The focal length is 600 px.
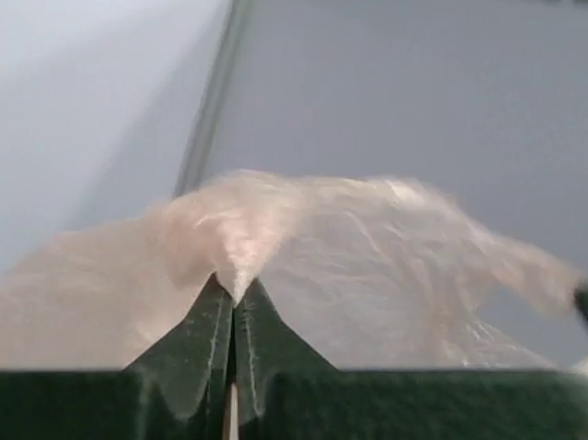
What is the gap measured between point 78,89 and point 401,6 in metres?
0.53

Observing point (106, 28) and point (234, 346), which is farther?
point (106, 28)

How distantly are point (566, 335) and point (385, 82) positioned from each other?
454 millimetres

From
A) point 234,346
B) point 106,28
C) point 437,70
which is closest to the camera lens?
point 234,346

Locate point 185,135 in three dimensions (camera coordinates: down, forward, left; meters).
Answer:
(-0.149, 1.033, 0.192)

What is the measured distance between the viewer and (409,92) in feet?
3.11

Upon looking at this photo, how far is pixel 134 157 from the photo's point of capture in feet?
3.09

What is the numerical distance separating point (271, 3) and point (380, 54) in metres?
0.23

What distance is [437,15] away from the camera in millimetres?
954

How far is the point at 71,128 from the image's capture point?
81.7 cm

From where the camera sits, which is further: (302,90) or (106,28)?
(302,90)

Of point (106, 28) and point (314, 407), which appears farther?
point (106, 28)

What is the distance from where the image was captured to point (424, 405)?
0.112 ft

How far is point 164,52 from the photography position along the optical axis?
0.92 metres

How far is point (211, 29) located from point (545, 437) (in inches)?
40.87

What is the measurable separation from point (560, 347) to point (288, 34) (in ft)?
2.13

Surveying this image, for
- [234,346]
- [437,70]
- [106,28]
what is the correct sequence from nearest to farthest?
[234,346] → [106,28] → [437,70]

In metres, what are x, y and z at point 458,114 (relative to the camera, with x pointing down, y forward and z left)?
(-0.160, 0.919, -0.245)

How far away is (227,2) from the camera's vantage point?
40.27 inches

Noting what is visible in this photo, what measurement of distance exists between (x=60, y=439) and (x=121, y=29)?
34.79 inches

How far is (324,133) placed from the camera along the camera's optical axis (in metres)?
0.98

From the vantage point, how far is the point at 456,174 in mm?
906

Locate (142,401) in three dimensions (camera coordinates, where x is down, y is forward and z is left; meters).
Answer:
(0.011, 0.035, 0.009)
